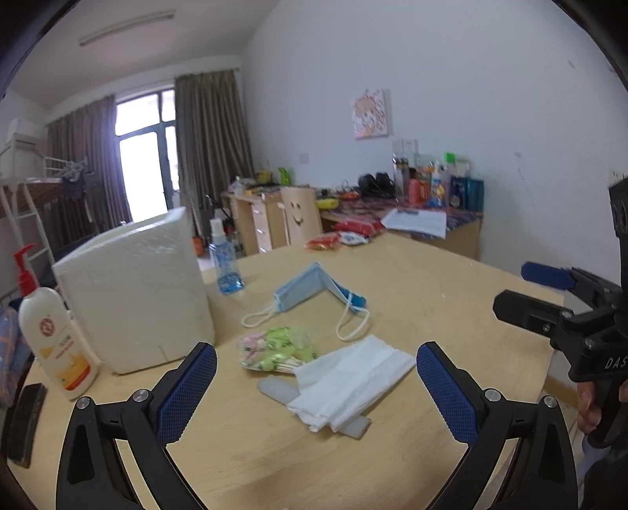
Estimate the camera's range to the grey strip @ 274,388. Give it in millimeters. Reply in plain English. From where the picture was taken, the grey strip @ 274,388 is about 208 millimeters away.
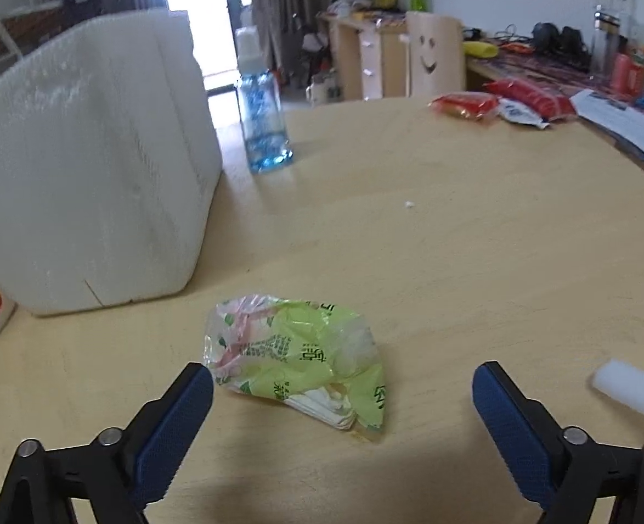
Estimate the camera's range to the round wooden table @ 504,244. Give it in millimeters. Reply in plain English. From where the picture was taken, the round wooden table @ 504,244 is about 200 millimeters away.
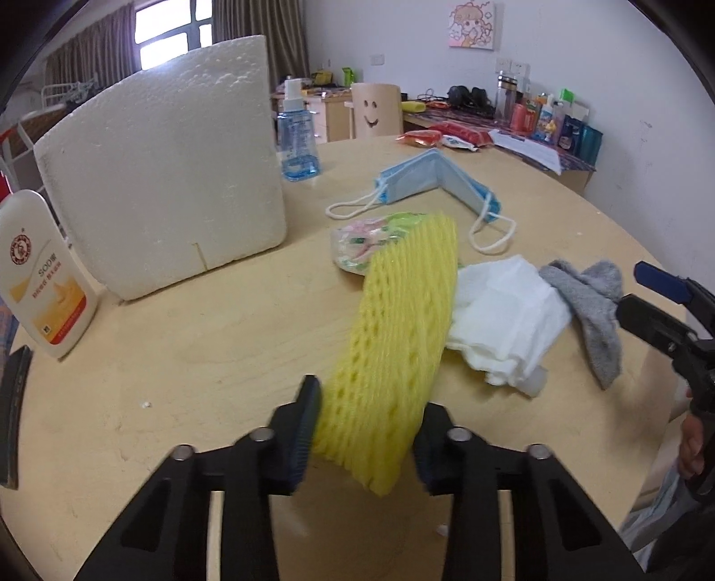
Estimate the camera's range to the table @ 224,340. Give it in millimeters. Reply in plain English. From where the picture was taken, the table @ 224,340 is about 152 millimeters away.
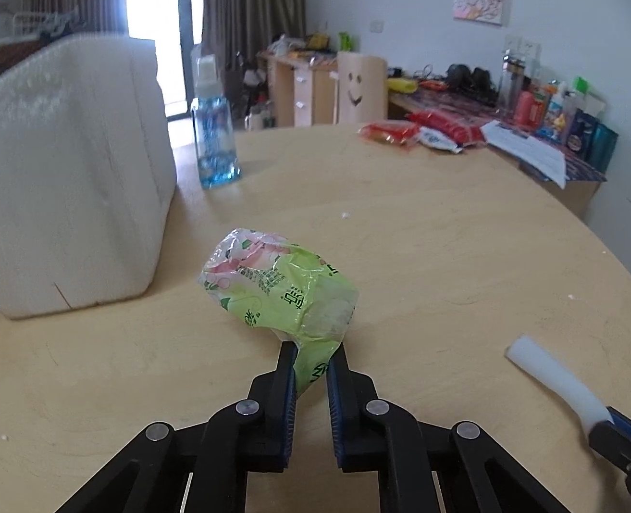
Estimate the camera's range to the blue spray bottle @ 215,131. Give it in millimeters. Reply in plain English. From where the picture was taken, the blue spray bottle @ 215,131 is about 249 millimeters away.
